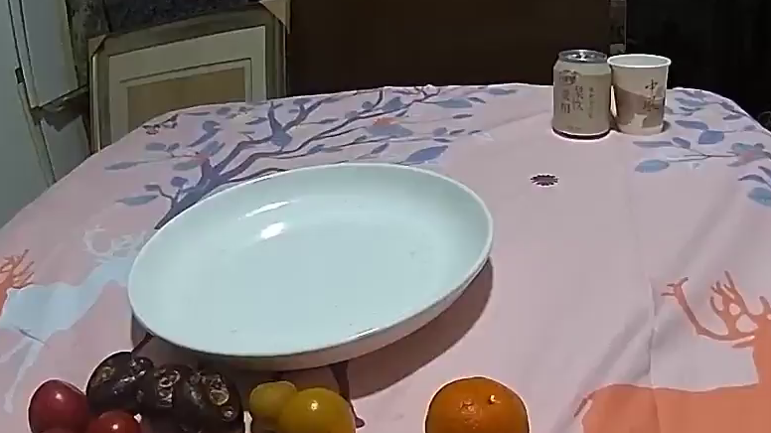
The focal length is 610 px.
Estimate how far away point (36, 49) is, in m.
1.338
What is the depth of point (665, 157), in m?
0.599
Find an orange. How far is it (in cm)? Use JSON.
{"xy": [477, 425], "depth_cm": 26.4}
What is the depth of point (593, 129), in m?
0.655
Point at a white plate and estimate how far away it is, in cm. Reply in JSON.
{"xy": [300, 268], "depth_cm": 43.7}
